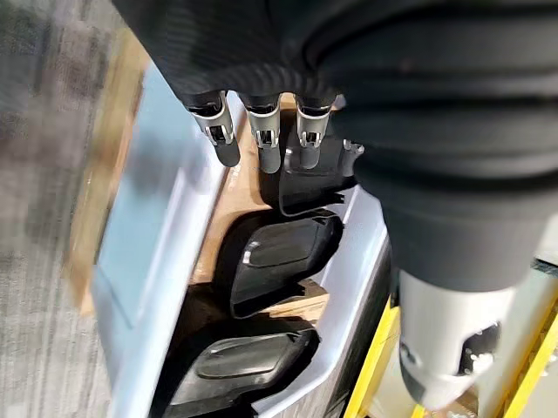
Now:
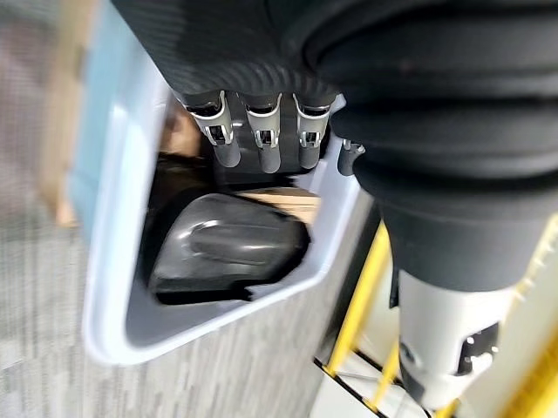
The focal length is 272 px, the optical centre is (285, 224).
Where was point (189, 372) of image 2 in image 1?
out of view
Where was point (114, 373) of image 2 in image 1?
out of view
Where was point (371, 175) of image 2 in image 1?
on the gripper
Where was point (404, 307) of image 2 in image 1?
on the gripper
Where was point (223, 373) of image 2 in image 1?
out of view
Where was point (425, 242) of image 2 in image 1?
on the gripper
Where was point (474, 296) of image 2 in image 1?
on the gripper
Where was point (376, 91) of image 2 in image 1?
on the gripper
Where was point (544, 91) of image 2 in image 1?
on the gripper
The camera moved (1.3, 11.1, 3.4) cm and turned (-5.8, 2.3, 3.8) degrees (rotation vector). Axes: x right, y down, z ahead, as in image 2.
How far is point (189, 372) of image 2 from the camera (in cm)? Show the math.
Same point in image 1: out of view, so can't triangulate
Depth ≈ 87.4 cm
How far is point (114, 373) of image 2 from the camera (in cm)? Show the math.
Same point in image 1: out of view, so can't triangulate
Depth ≈ 67.6 cm
